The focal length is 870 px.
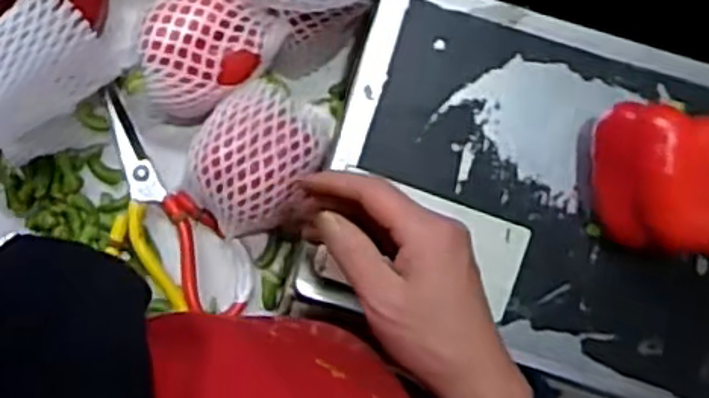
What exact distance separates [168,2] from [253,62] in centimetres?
7.4

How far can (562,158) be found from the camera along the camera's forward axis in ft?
1.937

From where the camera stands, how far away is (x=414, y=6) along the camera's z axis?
1.902ft

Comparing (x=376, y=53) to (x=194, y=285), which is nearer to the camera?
(x=376, y=53)

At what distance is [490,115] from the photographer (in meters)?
0.587

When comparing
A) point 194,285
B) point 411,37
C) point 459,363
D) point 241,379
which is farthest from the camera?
point 194,285

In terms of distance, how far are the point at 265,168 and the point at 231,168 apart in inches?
0.96

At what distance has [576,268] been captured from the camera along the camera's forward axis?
1.948ft

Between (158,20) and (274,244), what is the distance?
0.634 ft

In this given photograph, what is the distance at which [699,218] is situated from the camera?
52.8 cm

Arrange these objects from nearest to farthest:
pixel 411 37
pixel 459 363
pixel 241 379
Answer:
pixel 241 379 < pixel 459 363 < pixel 411 37

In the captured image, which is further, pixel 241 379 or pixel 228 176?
pixel 228 176

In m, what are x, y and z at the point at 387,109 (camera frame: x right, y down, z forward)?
(0.021, -0.059, 0.579)

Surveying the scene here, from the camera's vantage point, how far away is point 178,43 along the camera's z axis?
0.598 metres

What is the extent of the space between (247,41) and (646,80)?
0.268 meters

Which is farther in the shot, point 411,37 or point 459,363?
point 411,37

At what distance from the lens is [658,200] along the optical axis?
0.528m

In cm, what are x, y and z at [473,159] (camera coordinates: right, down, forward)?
(7.8, -2.6, 58.7)

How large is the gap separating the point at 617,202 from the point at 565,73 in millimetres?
98

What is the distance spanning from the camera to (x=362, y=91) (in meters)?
0.580

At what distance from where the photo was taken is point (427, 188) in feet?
1.911

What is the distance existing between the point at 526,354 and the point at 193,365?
1.017 feet

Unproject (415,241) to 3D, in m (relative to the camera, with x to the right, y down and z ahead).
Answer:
(0.031, 0.022, 0.459)
